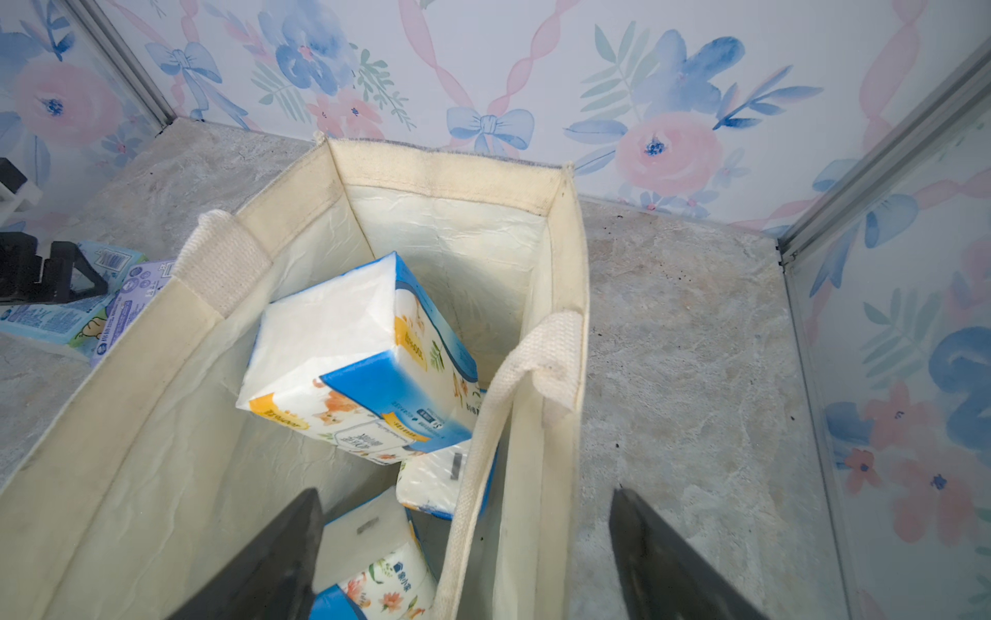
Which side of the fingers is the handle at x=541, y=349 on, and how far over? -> 2.7 cm right
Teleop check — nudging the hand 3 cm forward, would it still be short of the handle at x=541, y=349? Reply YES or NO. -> YES
